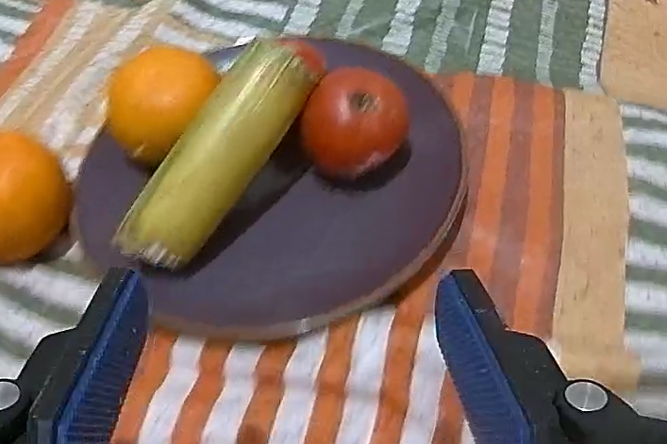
Operator: Estimate the large tomato seen at (354, 122)'s real width, not how big it looks in the image.
Robot: approx. 5.1 centimeters
Operator: please estimate depth for the orange seen at (8, 198)
Robot: approx. 24.3 centimeters
Operator: Can you estimate how far the large tomato seen at (354, 122) is from the orange seen at (8, 198)?
Robot: approx. 15.9 centimeters
